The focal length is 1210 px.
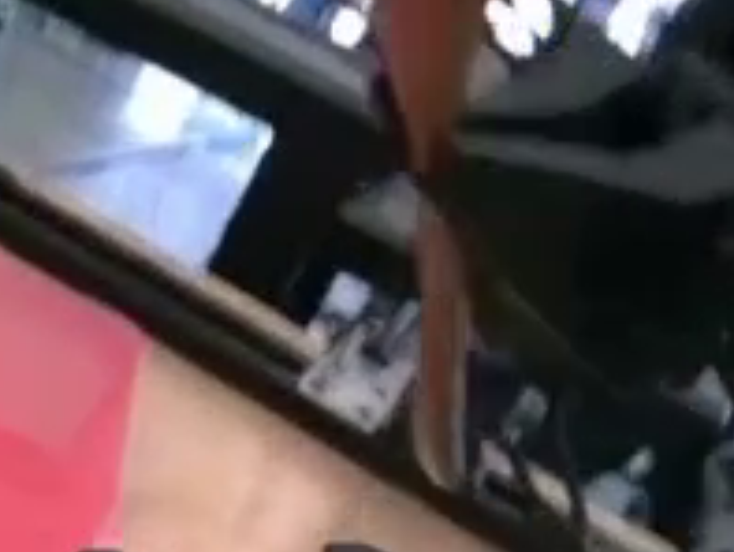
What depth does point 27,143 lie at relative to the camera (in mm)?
3926

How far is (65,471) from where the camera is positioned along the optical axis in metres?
0.482

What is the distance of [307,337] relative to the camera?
839mm

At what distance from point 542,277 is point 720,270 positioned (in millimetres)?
39

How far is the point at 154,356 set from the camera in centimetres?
68.4

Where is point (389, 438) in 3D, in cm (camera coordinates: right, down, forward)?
(1.0, 9.3, 70.1)

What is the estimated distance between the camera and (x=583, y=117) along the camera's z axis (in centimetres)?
28.8

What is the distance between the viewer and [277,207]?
1073 mm

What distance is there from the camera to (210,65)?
1.068 meters

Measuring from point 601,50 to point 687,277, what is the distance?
0.200 feet

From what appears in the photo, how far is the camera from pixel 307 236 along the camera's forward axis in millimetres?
1068

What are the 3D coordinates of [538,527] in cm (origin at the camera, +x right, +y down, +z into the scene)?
(9.1, 14.1, 69.7)

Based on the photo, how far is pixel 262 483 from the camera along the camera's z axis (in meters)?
0.606

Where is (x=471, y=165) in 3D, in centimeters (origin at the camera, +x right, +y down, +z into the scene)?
(1.9, -2.2, 25.6)
